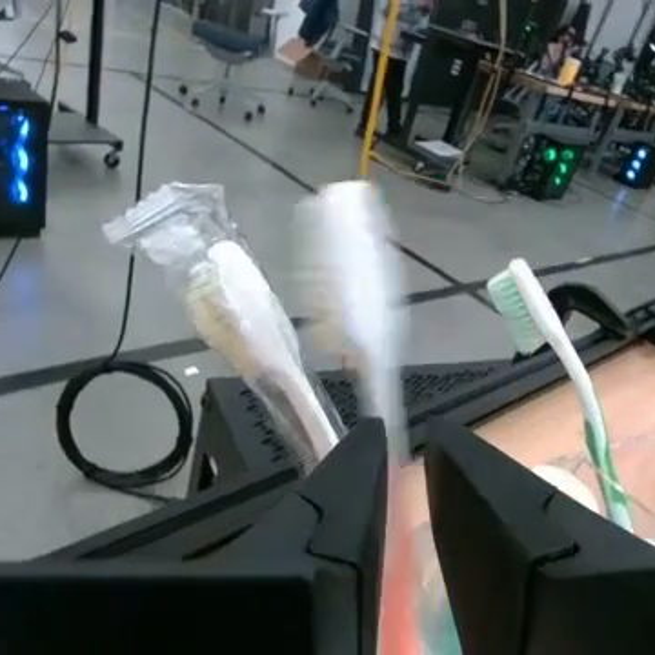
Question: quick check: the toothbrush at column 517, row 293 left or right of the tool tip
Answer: Hmm, right.

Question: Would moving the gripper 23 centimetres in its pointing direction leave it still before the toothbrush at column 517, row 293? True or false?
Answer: False.

